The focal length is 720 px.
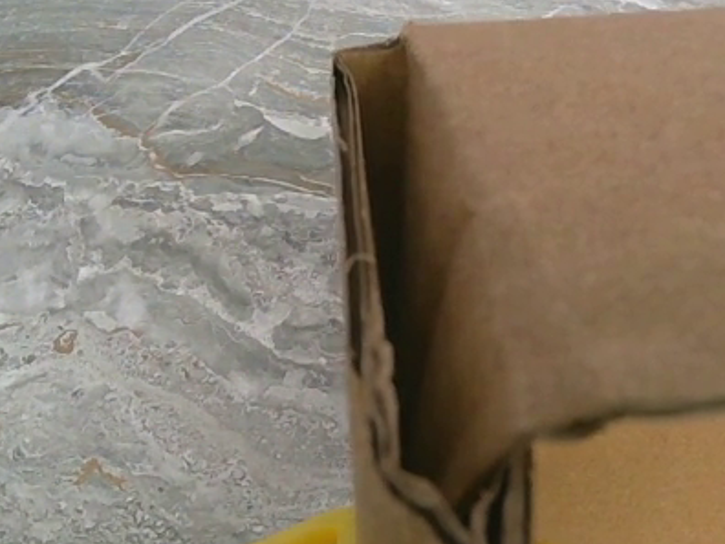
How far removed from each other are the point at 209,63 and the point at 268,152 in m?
0.06

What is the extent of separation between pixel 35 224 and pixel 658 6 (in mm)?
292

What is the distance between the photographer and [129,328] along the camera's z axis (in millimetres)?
233

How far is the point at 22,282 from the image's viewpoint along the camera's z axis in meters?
0.24

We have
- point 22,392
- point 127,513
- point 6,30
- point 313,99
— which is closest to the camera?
point 127,513

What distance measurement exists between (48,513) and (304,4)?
24.7 centimetres

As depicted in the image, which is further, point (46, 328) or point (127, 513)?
point (46, 328)

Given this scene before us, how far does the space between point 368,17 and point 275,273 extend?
151mm

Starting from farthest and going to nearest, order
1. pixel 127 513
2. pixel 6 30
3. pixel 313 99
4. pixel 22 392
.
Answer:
pixel 6 30
pixel 313 99
pixel 22 392
pixel 127 513

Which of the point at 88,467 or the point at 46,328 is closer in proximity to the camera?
the point at 88,467

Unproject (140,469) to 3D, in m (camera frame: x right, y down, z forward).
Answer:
(-0.063, 0.056, 0.204)

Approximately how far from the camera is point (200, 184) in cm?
27.1

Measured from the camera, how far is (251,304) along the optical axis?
9.36 inches

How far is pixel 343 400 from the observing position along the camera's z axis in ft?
0.71

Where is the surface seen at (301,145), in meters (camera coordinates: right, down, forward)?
(-0.024, -0.049, 0.283)

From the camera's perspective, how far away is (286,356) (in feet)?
0.74

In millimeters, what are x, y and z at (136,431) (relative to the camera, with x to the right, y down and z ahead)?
(-66, 47, 211)

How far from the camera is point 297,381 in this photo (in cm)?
22.1

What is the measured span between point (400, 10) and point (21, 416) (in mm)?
238

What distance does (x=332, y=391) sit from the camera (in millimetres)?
218

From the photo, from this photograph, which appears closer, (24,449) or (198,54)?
(24,449)

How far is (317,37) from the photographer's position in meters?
0.33

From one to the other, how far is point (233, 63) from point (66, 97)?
70 millimetres
